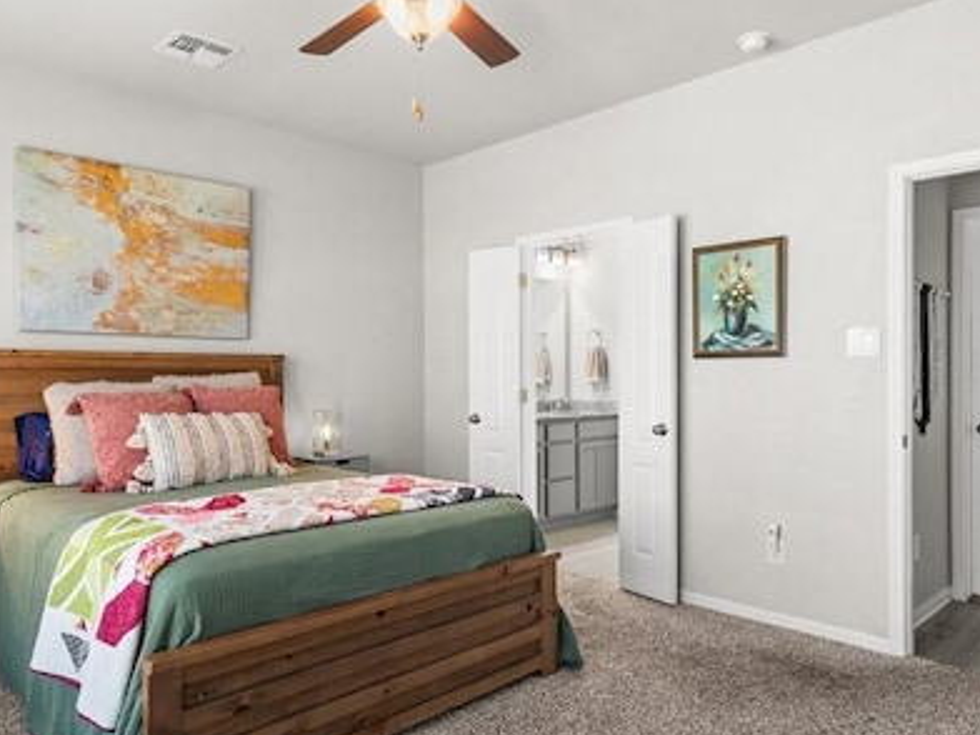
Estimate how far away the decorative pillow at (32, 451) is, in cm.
356.2
